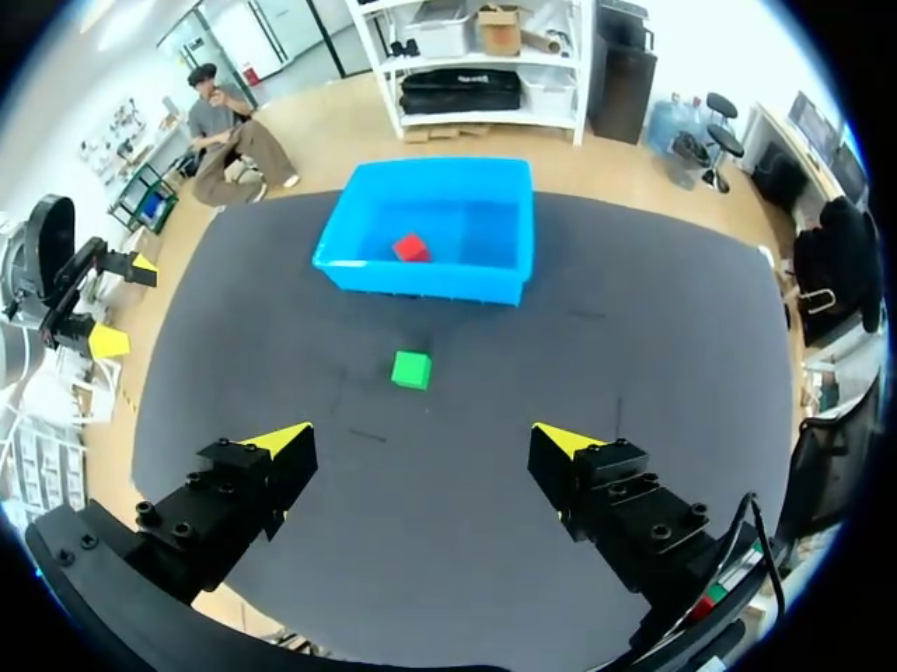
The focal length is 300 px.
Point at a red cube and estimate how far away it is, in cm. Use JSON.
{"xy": [409, 248], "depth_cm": 33.0}
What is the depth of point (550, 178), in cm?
128.5
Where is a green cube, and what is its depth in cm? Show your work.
Location: (412, 364)
Edge pixels: (394, 367), (429, 372)
Apparent size = sqrt((429 - 394)^2 + (372 - 367)^2) = 35 px
Physical size: about 3.4 cm
Depth = focal length * physical size / apparent size = 300 * 3.4 / 35 = 29.1 cm
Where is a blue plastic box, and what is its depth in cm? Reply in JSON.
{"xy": [468, 206], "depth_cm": 37.5}
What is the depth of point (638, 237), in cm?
31.6
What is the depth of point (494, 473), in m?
0.256
